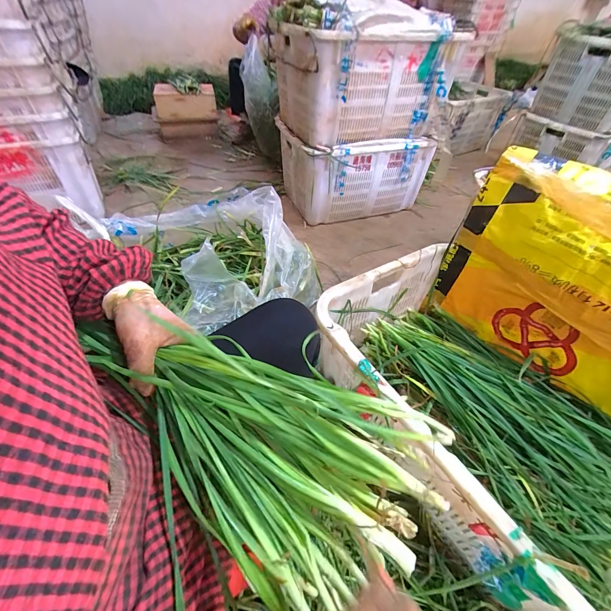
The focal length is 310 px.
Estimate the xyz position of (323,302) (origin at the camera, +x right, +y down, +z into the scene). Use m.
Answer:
(0.036, -0.006, 0.621)

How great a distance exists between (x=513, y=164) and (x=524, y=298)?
11.40 inches

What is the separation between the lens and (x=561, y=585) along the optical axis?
1.134ft

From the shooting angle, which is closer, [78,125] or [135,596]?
[135,596]

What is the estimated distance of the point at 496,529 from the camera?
38.8 cm

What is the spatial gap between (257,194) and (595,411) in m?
0.885

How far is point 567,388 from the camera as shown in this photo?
2.270 ft

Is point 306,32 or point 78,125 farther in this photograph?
point 78,125

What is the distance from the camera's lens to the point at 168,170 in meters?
1.917

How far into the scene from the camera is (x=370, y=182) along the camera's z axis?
57.28 inches

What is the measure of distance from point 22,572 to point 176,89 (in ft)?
9.036

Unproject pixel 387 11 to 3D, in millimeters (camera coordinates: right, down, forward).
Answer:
(293, -1045, 1094)

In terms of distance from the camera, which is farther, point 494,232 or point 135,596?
point 494,232

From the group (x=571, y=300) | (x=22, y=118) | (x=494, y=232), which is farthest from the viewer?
(x=22, y=118)

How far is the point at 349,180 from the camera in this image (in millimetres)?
1400

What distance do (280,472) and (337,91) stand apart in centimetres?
126.7

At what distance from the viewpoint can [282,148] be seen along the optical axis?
1.517 meters

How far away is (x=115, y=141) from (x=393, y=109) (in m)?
2.030

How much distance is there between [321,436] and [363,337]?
53.1cm

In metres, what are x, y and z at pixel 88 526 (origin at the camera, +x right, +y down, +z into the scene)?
(-0.127, 0.130, 0.181)

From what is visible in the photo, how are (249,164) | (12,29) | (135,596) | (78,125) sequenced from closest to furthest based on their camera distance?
(135,596)
(12,29)
(78,125)
(249,164)

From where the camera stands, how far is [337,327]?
0.586m

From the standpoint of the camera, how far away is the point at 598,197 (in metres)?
0.560
